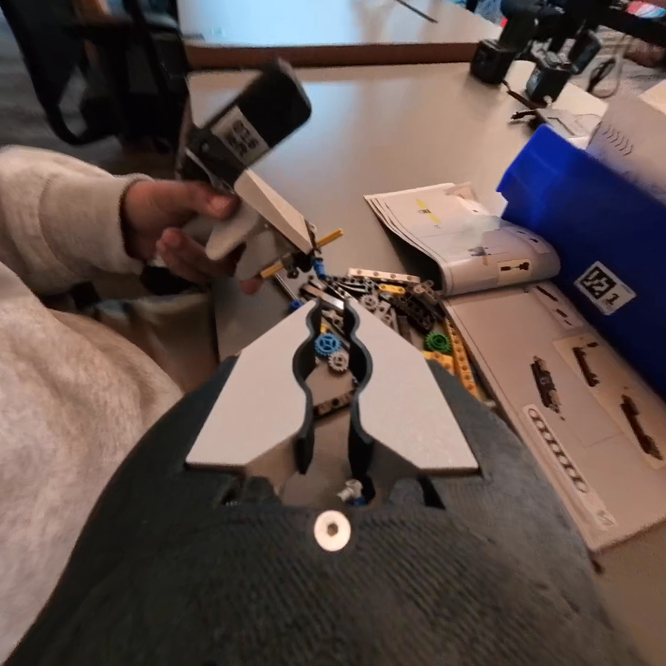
> Compare the depth of point (61, 244) and point (98, 291); which is closer to the camera?
Point (61, 244)
> Estimate the camera's range to point (32, 270).
About 0.249 m
> Depth estimate for point (541, 212), please.
About 0.287 m
> Is it more than 0.1 m from the camera to point (329, 368)? Answer yes or no.
Yes
> Measure point (541, 212) to point (98, 291), straight line.
About 0.467 m
> Depth order question: does point (555, 80) come after point (438, 337) going away from the camera? Answer yes or no.
Yes
